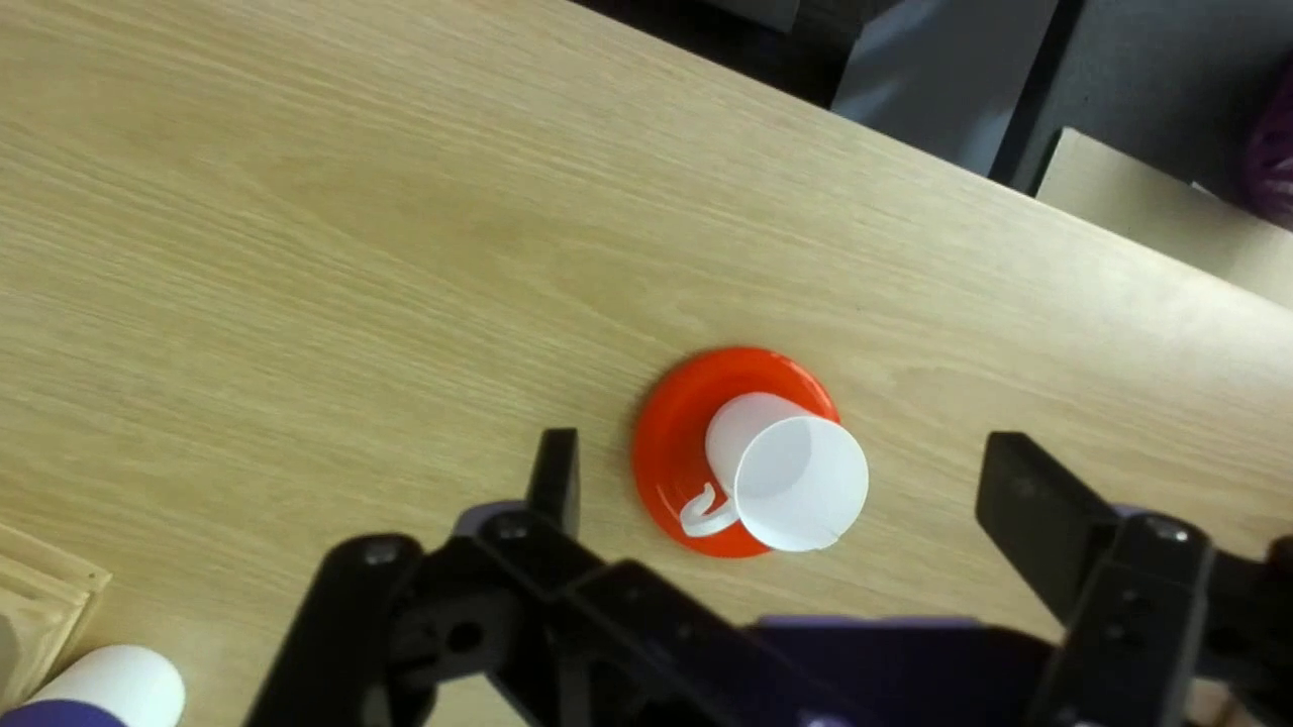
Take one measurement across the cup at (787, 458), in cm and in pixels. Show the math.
Actual size ≈ 7.3 cm
Edges: (760, 540), (804, 409)
Size in pixels = sqrt((804 - 760)^2 + (540 - 409)^2) = 138 px
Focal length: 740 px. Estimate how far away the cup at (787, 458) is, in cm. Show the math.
Depth = focal length * actual size / size in pixels = 740 * 7.3 / 138 = 39.1 cm
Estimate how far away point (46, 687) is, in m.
0.415
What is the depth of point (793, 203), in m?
0.457
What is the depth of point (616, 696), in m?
0.099
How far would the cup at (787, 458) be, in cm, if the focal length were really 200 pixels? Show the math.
Depth = focal length * actual size / size in pixels = 200 * 7.3 / 138 = 10.6 cm
